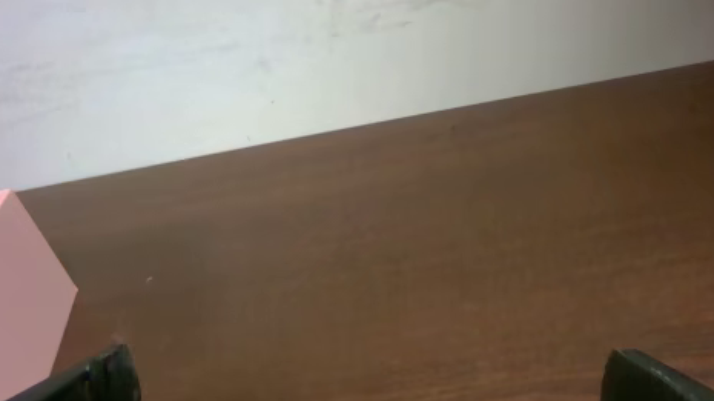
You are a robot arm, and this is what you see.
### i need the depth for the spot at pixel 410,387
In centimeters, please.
28.6 centimeters.

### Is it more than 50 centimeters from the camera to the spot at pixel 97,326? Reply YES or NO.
NO.

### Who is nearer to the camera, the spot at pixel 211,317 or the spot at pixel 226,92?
The spot at pixel 211,317.

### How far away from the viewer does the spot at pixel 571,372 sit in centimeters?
27.4 centimeters.

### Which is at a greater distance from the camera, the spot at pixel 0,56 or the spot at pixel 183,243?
The spot at pixel 0,56.

